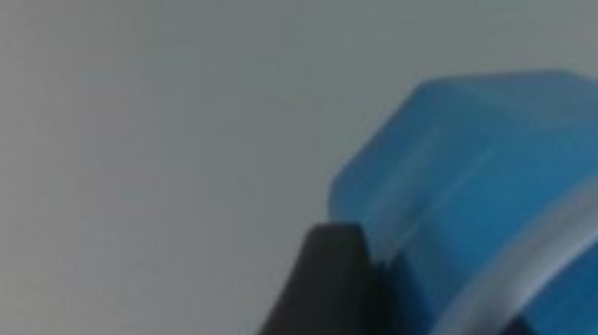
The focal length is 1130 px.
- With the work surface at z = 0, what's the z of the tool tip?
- about 0.104 metres
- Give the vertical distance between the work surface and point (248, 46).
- about 0.000 metres
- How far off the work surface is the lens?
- about 0.221 metres
